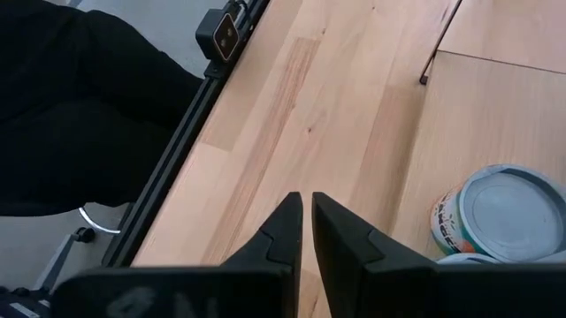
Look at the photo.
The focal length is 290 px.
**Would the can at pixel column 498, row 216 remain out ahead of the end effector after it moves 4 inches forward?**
No.

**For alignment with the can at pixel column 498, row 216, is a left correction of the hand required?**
No.

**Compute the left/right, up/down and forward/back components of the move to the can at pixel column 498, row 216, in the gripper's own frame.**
Right by 5.0 inches, down by 1.7 inches, forward by 2.4 inches.

